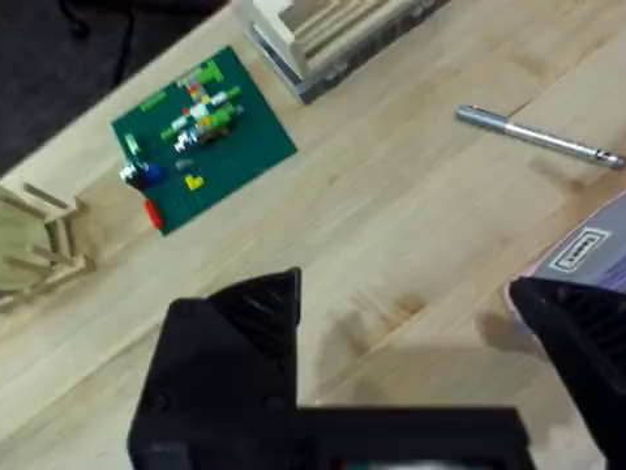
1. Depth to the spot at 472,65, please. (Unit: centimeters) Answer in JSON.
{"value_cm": 45.7}
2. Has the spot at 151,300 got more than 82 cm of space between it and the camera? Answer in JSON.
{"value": false}
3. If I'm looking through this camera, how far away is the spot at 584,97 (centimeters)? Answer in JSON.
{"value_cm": 42.5}
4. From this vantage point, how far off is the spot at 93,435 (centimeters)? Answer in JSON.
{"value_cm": 43.8}
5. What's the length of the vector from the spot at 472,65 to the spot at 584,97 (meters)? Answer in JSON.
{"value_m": 0.101}
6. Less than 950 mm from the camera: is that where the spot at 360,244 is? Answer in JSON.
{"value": true}
